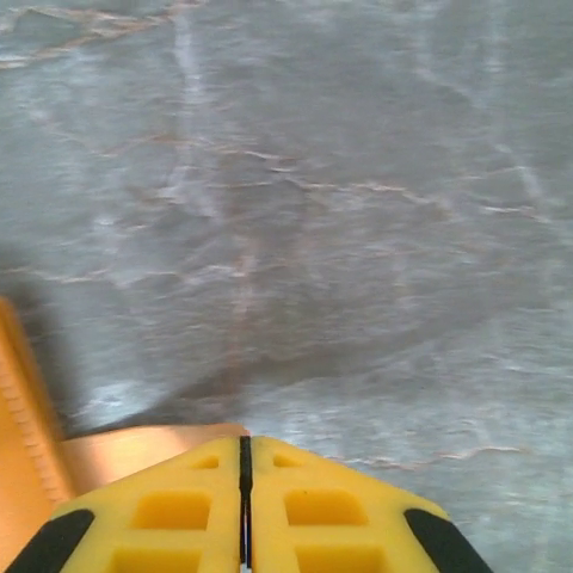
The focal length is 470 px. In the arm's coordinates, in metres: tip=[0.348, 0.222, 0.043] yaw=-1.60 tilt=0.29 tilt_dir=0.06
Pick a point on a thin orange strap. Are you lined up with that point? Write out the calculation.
Thin orange strap: pixel (141, 454)
Where the gripper would land: (251, 404)
Offset right in the picture ~ -0.028 m
Offset up in the picture ~ -0.012 m
Picture right, in the arm's axes = (cos(yaw), sin(yaw)) = (cos(-1.60), sin(-1.60)) = (-0.029, -1.000)
Picture up, in the arm's axes = (-sin(yaw), cos(yaw)) = (1.000, -0.029)
Move = offset right * picture right + offset up * picture up = -0.028 * (-0.029, -1.000) + (-0.012) * (1.000, -0.029) = (-0.011, 0.028) m
Target = tip + move = (0.348, 0.222) + (-0.011, 0.028) = (0.337, 0.250) m
Distance to move = sqrt((-0.011)**2 + 0.028**2) = 0.030 m
Lined up (within 0.02 m)? 0.030 >= 0.02, so no
